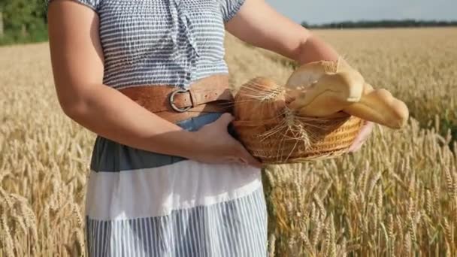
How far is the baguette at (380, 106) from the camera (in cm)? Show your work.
Edge pixels: (345, 106), (403, 126)
True span ≈ 10.5 cm
Apparent span = √((403 − 345)² + (126 − 106)²) = 61 px
Focal length ≈ 700 px
Depth = focal length × true span / apparent span = 700 × 10.5 / 61 = 120.5 cm
